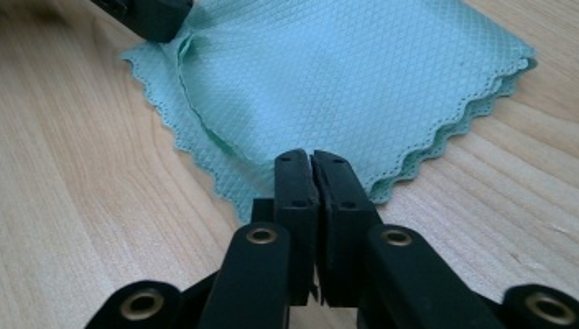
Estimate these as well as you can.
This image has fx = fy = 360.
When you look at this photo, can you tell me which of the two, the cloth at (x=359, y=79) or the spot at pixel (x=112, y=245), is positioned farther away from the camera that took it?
the cloth at (x=359, y=79)

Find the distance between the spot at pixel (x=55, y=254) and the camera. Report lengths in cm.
12.0 cm

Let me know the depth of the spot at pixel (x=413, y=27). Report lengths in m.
0.147 m

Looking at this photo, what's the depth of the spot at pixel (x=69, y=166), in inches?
5.4 in

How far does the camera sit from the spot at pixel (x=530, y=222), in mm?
113 mm

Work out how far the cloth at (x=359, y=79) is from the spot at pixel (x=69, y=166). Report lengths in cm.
12.0 cm

